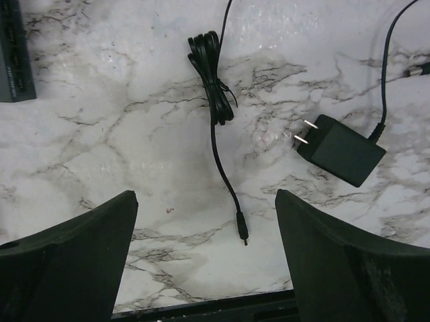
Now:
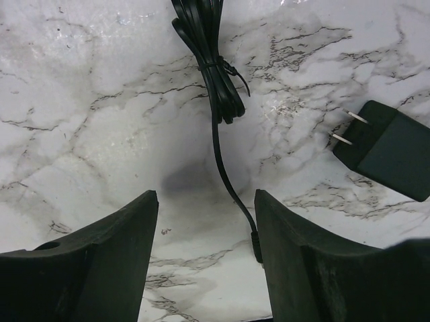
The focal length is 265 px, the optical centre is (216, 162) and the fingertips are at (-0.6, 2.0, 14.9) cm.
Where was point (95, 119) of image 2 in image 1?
[126, 119]
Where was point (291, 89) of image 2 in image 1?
[266, 104]
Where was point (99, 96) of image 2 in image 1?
[131, 102]
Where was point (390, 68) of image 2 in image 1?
[334, 93]
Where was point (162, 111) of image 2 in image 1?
[175, 115]
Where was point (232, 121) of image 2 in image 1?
[225, 123]
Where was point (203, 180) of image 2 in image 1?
[201, 169]
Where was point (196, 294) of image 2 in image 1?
[190, 268]
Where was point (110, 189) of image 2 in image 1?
[130, 173]
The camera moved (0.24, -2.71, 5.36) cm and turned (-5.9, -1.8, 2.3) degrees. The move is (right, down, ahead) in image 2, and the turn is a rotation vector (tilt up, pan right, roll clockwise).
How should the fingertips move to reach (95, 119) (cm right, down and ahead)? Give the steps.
Same point in image 1: (126, 119)
Lens distortion: small
Corrected for the turn = (126, 119) rotated by (5.9, 1.8, -2.3) degrees = (131, 95)
Parallax in x = 131 - 95 = 36 px
Pixels from centre = 131 - 216 = -85 px
Depth = (focal length * move right - pixels from centre * move ahead) / parallax = (265 * 0.24 - (-85) * 5.36) / 36 = (63.6 - (-455.6)) / 36 = 519.2 / 36 = 14.4 cm
Right of the camera = (x - centre x) * depth / focal length = (95 - 216) * 14.4 / 265 = -6.6 cm
Down from the camera = (y - centre y) * depth / focal length = (119 - 162) * 14.4 / 265 = -2.3 cm
Offset = (right, down, depth) - fingertips = (-6.6, -2.3, 14.4) - (-0.6, 2.0, 14.9) = (-6.0, -4.3, -0.5) cm
Between the fingers? no
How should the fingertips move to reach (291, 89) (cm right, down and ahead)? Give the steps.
Same point in image 1: (266, 104)
Lens distortion: small
Corrected for the turn = (266, 104) rotated by (5.9, 1.8, -2.3) degrees = (273, 72)
Parallax in x = 273 - 291 = -18 px
Pixels from centre = 273 - 216 = 57 px
Depth = (focal length * move right - pixels from centre * move ahead) / parallax = (265 * 0.24 - 57 * 5.36) / (-18) = (63.6 - 305.52) / (-18) = -241.92 / (-18) = 13.4 cm
Right of the camera = (x - centre x) * depth / focal length = (291 - 216) * 13.4 / 265 = 3.8 cm
Down from the camera = (y - centre y) * depth / focal length = (89 - 162) * 13.4 / 265 = -3.7 cm
Offset = (right, down, depth) - fingertips = (3.8, -3.7, 13.4) - (-0.6, 2.0, 14.9) = (4.4, -5.7, -1.5) cm
Between the fingers? no
